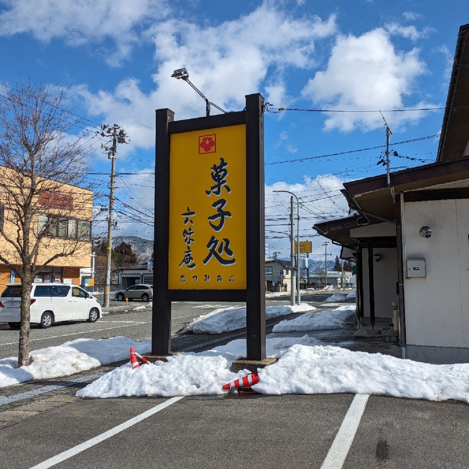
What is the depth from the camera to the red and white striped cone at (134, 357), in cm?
733.2
